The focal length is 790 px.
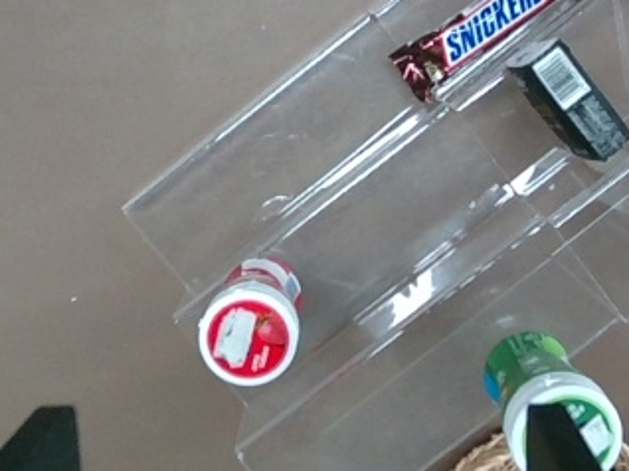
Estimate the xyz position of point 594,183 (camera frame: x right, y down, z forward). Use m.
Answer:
(0.171, -0.032, 0.471)

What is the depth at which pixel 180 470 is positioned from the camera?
2.115 feet

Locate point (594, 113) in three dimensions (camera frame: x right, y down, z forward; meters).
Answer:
(0.151, -0.065, 0.410)

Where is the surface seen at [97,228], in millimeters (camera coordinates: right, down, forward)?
(-163, -6, 606)

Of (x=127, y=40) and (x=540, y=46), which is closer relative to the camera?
(x=540, y=46)

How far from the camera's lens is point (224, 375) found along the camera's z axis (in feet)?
1.466

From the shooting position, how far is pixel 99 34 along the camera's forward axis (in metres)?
0.576

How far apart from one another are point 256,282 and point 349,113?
0.582 ft

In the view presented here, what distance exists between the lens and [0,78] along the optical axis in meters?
0.584

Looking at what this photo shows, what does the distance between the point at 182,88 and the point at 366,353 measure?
0.235 meters

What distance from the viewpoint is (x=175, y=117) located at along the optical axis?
58.6cm

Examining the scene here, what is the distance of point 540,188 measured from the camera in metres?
0.574

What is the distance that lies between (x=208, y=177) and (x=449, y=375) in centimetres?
22.6

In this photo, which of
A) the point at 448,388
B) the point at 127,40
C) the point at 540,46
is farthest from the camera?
the point at 127,40

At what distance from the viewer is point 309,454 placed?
1.756 ft

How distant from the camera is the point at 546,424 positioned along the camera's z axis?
13.1cm

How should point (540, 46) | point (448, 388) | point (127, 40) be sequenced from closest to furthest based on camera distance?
point (540, 46) < point (448, 388) < point (127, 40)

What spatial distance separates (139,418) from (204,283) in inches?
4.84

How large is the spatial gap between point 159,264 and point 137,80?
0.140 metres

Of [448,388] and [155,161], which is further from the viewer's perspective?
[155,161]

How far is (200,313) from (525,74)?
0.263 m

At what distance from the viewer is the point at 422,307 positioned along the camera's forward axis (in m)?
0.526
